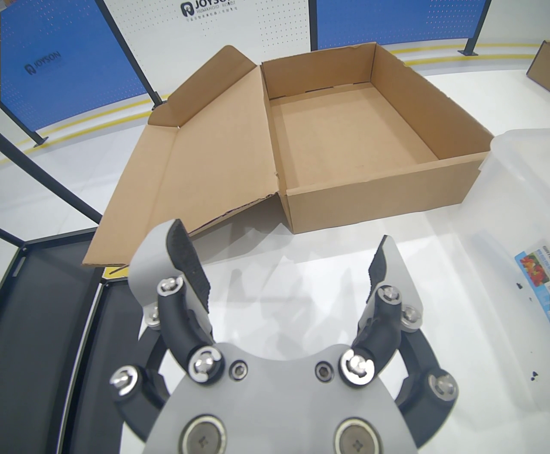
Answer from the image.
Q: At what distance from the camera does the spot at pixel x=309, y=366 appear, in cm?
A: 6.0
Q: What depth would a depth sensor at the camera report for the spot at pixel x=469, y=238, in cm?
A: 19.1
Q: Give me the depth of the spot at pixel x=414, y=373. I need it in cm.
A: 6.9
Q: From this vantage point, how far off is the spot at pixel x=117, y=329, in cm?
A: 37.1
